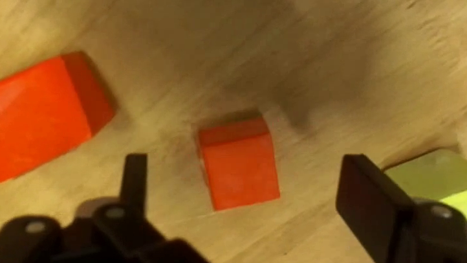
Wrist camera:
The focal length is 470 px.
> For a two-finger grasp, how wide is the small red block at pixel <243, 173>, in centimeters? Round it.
3 cm
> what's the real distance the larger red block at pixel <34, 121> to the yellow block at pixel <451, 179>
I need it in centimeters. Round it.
16 cm
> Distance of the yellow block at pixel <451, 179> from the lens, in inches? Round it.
7 in
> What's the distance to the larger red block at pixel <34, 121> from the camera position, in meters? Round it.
0.16 m
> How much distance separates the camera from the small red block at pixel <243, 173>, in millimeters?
184 mm
